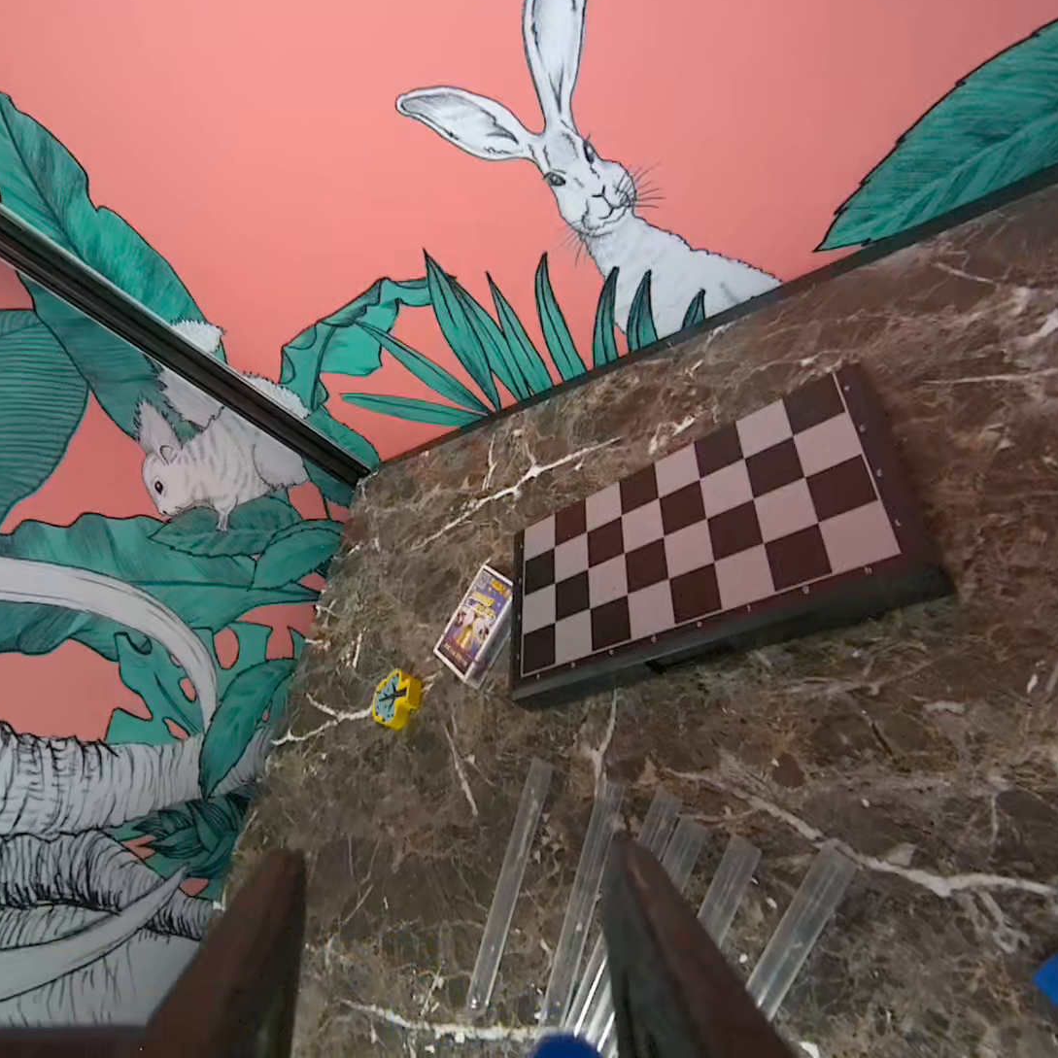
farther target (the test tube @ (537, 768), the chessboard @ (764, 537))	test tube
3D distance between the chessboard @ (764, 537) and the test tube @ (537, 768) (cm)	21
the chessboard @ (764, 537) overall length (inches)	11
